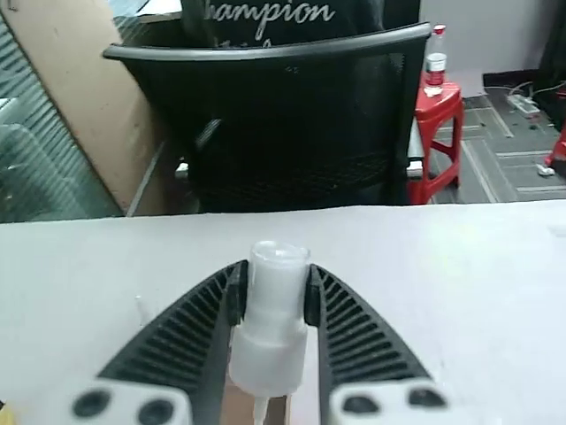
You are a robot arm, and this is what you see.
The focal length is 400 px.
1. Depth to the spot at (443, 144), please.
Options: 164 cm | 693 cm | 80 cm | 337 cm
164 cm
2. Depth to the spot at (183, 166), please.
Options: 42 cm | 81 cm
81 cm
3. Depth to the spot at (74, 151), please.
Options: 537 cm | 114 cm | 1163 cm | 248 cm
114 cm
4. Depth to the spot at (513, 62), please.
Options: 1139 cm | 206 cm | 364 cm | 644 cm
206 cm
